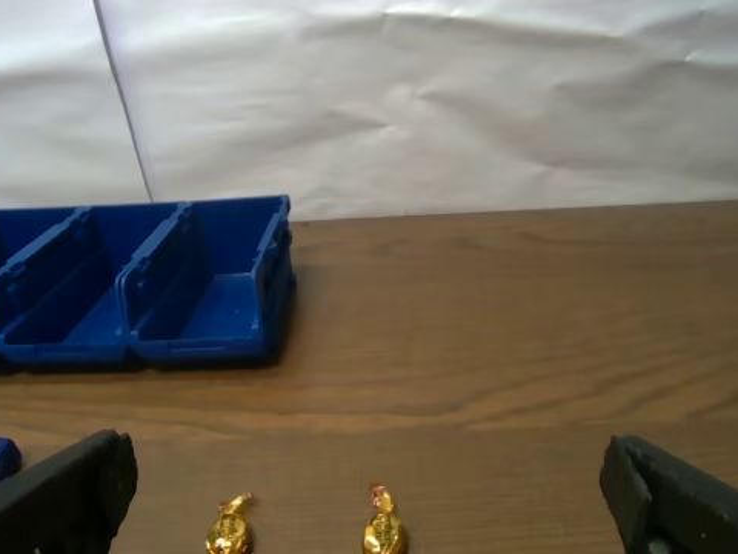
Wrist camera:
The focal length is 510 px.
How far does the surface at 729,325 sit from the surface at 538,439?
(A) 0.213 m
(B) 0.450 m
A
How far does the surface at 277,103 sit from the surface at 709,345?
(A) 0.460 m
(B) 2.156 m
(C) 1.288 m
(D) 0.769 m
A
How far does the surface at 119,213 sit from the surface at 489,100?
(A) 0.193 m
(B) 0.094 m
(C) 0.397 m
C
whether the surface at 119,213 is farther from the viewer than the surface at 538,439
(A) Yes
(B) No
A
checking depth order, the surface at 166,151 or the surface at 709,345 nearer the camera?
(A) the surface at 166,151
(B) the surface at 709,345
B
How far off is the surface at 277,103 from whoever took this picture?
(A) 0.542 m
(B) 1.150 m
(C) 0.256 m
A
